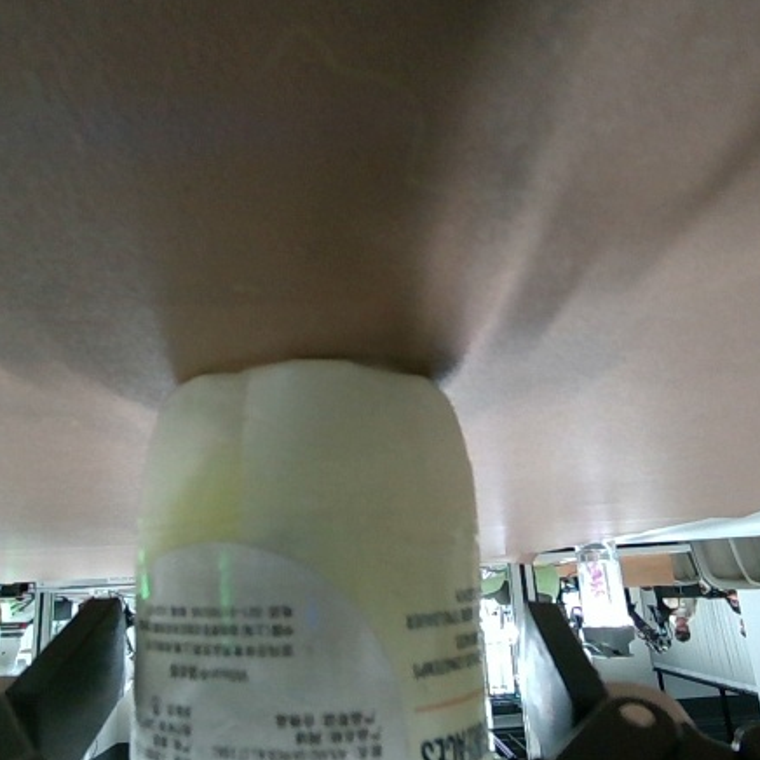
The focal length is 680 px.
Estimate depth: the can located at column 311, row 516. ~0.110 meters.
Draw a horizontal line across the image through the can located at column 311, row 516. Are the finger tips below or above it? Below.
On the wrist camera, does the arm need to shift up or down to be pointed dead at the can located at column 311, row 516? Up.
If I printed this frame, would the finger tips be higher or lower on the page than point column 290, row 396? Lower.
